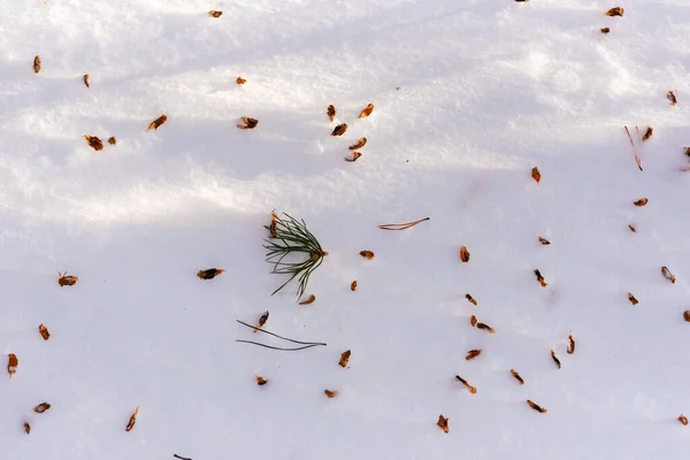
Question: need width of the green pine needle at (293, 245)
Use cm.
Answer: 3.3 centimetres

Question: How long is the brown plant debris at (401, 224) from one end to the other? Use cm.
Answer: 3.1 centimetres

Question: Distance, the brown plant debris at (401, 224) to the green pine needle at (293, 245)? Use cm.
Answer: 6.7 centimetres

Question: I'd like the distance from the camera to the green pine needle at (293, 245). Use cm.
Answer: 47.8 centimetres

